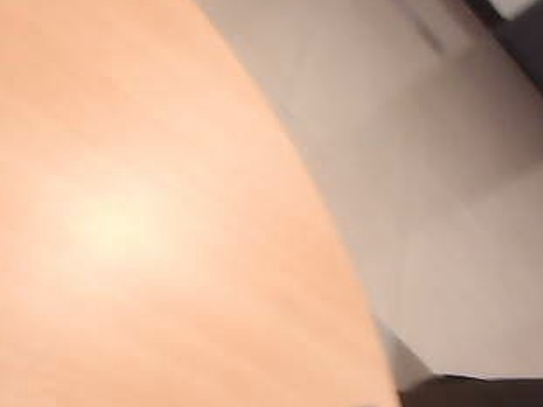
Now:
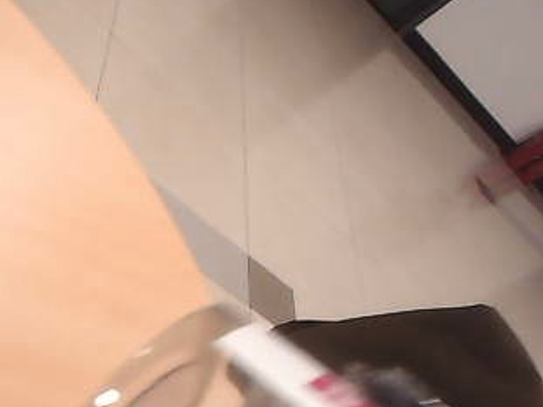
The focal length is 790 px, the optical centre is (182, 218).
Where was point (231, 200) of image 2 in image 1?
[386, 280]
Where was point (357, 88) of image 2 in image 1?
[530, 189]
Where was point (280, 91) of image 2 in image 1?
[447, 182]
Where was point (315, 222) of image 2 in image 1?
[472, 317]
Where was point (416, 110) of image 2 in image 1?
out of view
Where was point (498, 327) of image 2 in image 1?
out of view
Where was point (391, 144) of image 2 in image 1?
out of view
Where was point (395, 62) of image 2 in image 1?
out of view
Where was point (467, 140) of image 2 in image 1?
out of view
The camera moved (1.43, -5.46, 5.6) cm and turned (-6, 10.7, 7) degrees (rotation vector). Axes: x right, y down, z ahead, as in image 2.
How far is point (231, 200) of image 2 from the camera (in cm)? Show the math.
Same point in image 1: (386, 280)
Lens distortion: small
With the camera's turn undone = (386, 280) rotated by (6, -10.7, -7) degrees = (235, 181)
Shift in y = 181 - 200 = -19 px
Pixels from centre = 181 - 218 = -37 px
Depth = (focal length · move down - pixels from centre · move ahead) / shift = (790 · (-5.46) - (-37) · 5.6) / (-19) = (-4313.4 - (-207.2)) / (-19) = -4106.2 / (-19) = 216.1 cm
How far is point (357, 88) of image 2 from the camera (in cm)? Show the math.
Same point in image 1: (530, 189)
Lens distortion: small
With the camera's turn undone = (530, 189) rotated by (6, -10.7, -7) degrees = (358, 78)
Shift in y = 78 - 88 = -10 px
Pixels from centre = 78 - 218 = -140 px
Depth = (focal length · move down - pixels from centre · move ahead) / shift = (790 · (-5.46) - (-140) · 5.6) / (-10) = (-4313.4 - (-784)) / (-10) = -3529.4 / (-10) = 352.9 cm
